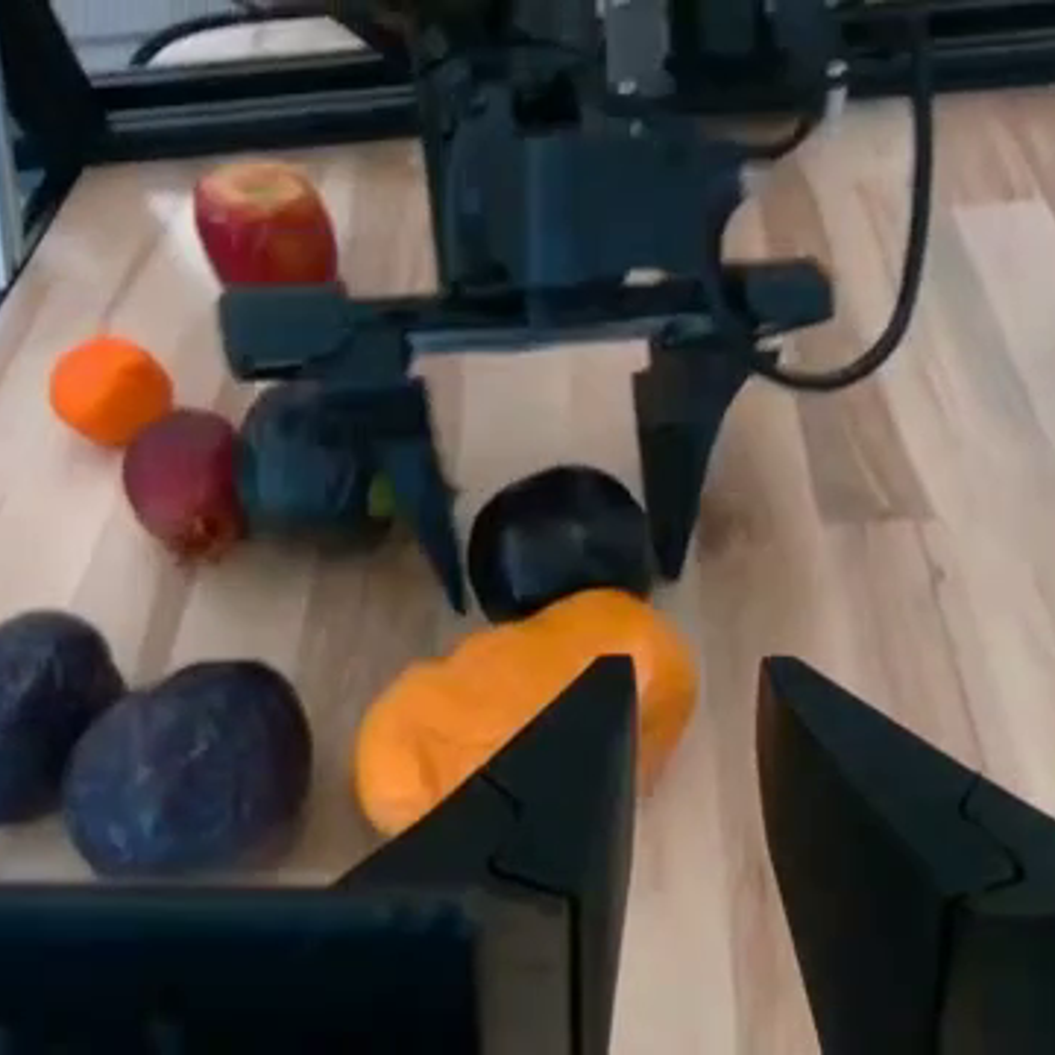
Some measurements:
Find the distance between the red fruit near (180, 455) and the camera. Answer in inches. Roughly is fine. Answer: About 13in.
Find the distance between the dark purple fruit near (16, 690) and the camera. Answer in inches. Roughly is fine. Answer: About 10in.
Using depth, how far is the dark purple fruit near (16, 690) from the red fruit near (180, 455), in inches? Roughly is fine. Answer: About 4in.
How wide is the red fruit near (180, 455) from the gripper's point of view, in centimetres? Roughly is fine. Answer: About 4cm.
